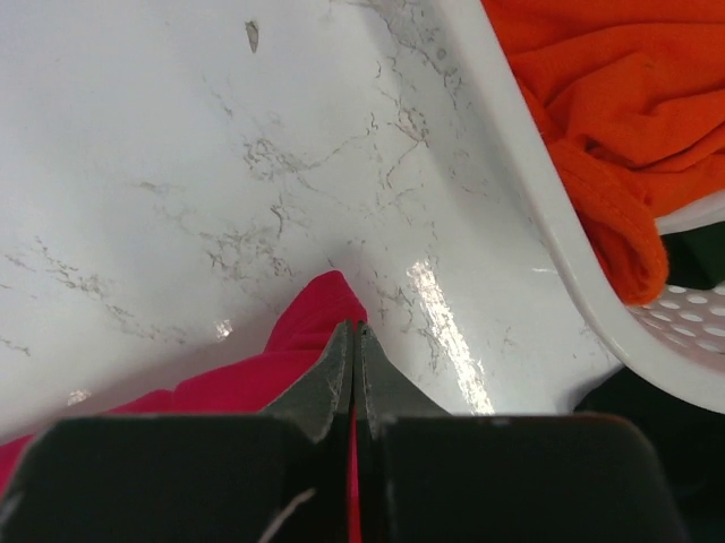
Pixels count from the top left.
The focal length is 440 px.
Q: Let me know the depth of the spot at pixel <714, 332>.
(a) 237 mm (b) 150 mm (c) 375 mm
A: b
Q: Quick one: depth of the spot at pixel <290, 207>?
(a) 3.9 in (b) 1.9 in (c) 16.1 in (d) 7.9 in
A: d
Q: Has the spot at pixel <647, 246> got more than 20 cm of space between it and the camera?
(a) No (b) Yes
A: a
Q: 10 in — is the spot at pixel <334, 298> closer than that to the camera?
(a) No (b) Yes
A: b
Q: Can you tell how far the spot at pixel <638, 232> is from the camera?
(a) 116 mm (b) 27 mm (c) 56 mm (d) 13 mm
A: a
